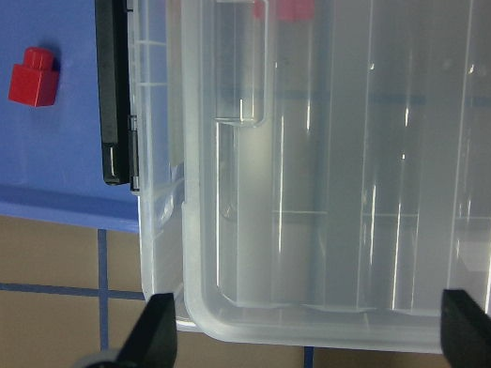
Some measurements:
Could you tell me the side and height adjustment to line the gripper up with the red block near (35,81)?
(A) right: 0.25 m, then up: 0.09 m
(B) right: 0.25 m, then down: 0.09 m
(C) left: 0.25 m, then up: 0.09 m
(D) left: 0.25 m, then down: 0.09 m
C
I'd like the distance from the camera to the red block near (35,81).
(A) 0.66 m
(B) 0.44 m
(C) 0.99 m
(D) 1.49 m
B
